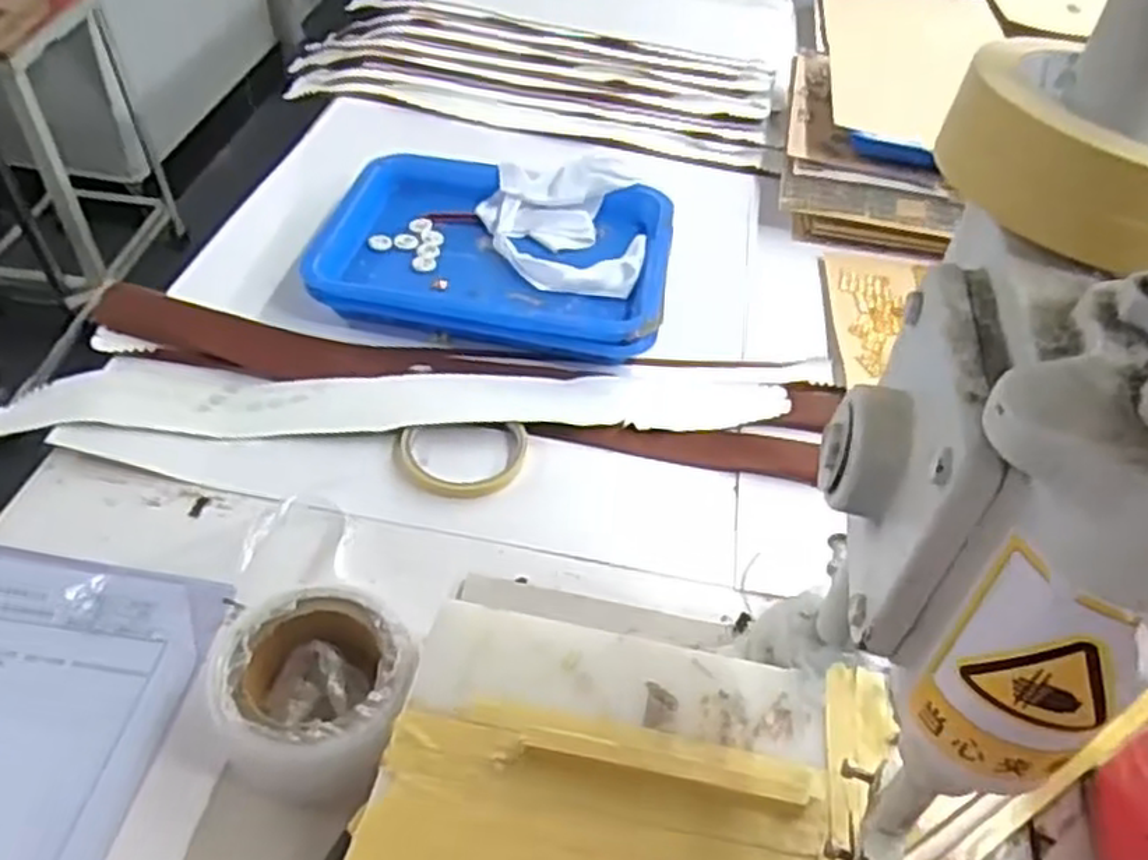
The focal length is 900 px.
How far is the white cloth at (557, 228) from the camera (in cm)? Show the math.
Edge pixels: (489, 234), (644, 234)
Real size ≈ 13.7 cm
Size in pixels = 644 - 489 = 155 px
Depth = focal length · real size / size in pixels = 900 · 13.7 / 155 = 79.5 cm
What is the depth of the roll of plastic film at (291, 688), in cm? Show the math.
Edge pixels: (314, 586), (314, 804)
Real size ≈ 11.3 cm
Size in pixels = 804 - 586 = 218 px
Depth = focal length · real size / size in pixels = 900 · 11.3 / 218 = 46.7 cm
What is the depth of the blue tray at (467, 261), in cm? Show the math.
Edge pixels: (313, 236), (667, 282)
Real size ≈ 30.8 cm
Size in pixels = √((667 - 313)² + (282 - 236)²) = 357 px
Depth = focal length · real size / size in pixels = 900 · 30.8 / 357 = 77.6 cm
